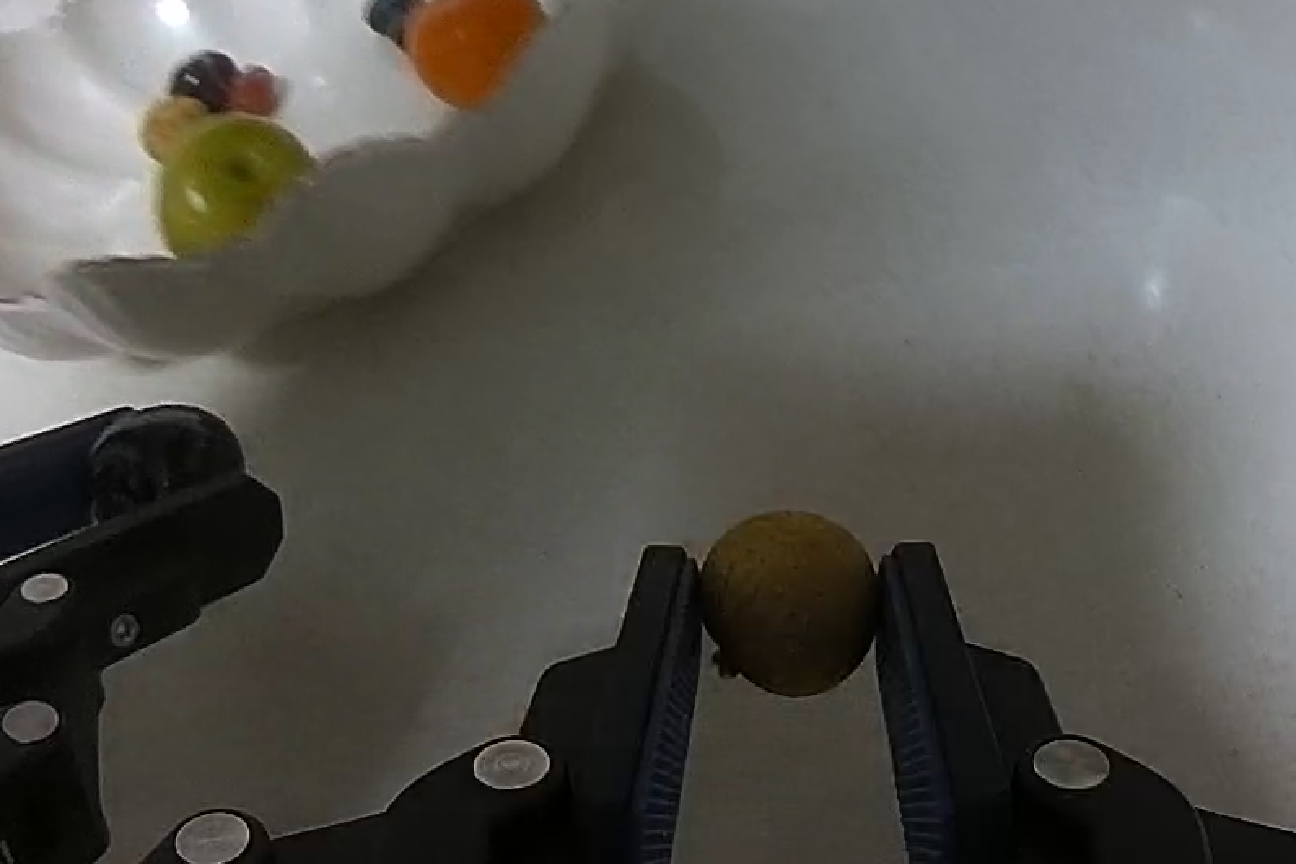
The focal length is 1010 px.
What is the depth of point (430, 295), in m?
0.259
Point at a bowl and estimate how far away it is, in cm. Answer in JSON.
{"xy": [25, 231], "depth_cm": 27.3}
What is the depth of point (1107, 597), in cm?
17.7
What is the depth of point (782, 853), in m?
0.151
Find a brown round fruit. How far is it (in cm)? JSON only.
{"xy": [785, 583], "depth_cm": 11.0}
